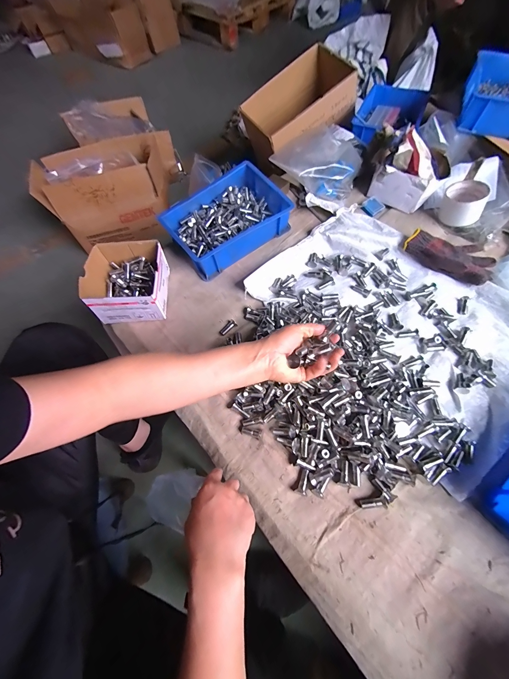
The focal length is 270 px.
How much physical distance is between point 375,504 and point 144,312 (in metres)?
0.503

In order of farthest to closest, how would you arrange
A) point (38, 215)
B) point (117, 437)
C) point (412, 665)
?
point (38, 215) > point (117, 437) > point (412, 665)

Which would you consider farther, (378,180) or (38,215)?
(38,215)

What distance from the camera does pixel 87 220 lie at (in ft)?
3.226

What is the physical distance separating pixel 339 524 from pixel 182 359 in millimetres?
322

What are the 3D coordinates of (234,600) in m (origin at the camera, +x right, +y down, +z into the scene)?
(-0.019, 0.242, 0.250)

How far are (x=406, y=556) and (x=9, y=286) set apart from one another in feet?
5.134

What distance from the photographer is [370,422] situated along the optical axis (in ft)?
1.404

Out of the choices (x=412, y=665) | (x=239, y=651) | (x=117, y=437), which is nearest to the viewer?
(x=239, y=651)

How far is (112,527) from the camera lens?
1.664ft

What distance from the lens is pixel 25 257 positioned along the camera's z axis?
1.153 metres

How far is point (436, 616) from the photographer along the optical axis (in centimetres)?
33.7

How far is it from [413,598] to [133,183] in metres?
1.221

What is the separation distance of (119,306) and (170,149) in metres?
0.967

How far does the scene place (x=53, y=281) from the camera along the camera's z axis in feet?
3.964

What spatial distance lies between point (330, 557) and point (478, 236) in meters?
0.713

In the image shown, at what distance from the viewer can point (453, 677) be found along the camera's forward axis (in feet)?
1.032

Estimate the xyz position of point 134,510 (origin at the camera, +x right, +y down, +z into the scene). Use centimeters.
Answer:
(-28.6, 40.9, 64.5)

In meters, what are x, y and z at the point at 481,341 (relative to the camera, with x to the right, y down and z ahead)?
(0.425, 0.003, 0.505)

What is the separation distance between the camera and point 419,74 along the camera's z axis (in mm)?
1039

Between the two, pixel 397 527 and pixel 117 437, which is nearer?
pixel 397 527

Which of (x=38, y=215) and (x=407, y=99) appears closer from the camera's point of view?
(x=407, y=99)

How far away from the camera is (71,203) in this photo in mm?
913
